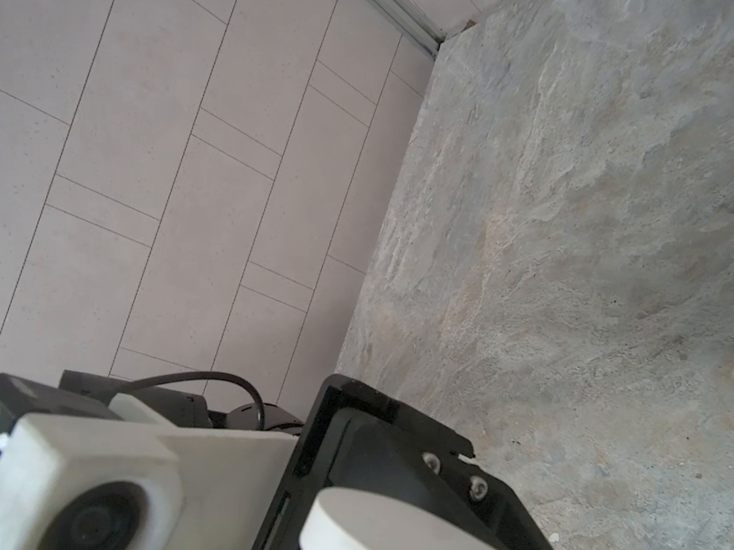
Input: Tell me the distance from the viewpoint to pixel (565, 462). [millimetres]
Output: 384 millimetres
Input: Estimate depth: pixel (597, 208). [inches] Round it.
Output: 18 inches
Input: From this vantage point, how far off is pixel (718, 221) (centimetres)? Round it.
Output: 37 centimetres
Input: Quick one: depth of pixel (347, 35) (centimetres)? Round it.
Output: 79 centimetres
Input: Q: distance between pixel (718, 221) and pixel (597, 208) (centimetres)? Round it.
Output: 10 centimetres
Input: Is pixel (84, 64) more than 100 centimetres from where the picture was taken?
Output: no
